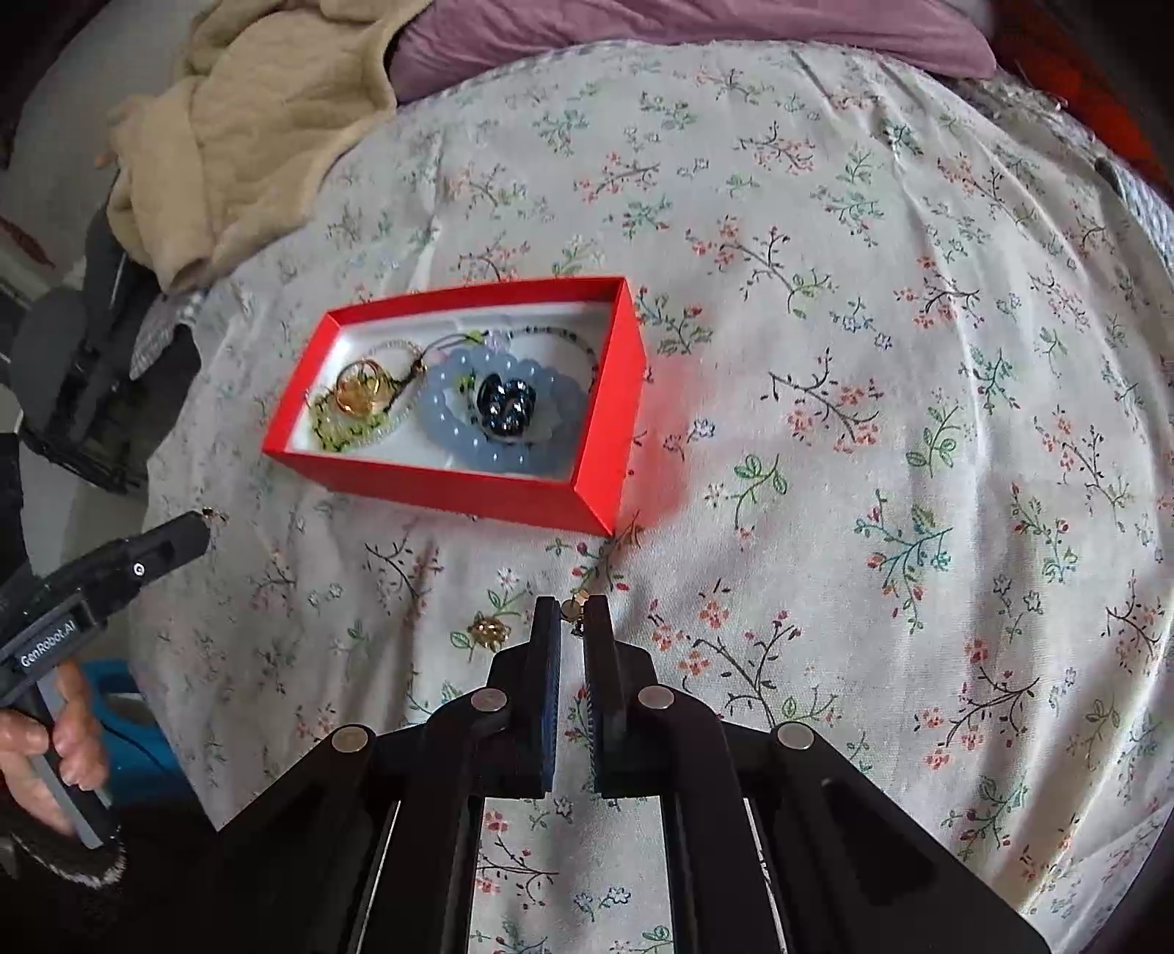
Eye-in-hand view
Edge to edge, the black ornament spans 2.3 centimeters.
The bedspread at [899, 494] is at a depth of 14.9 centimeters.
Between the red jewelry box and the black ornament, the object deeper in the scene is the black ornament.
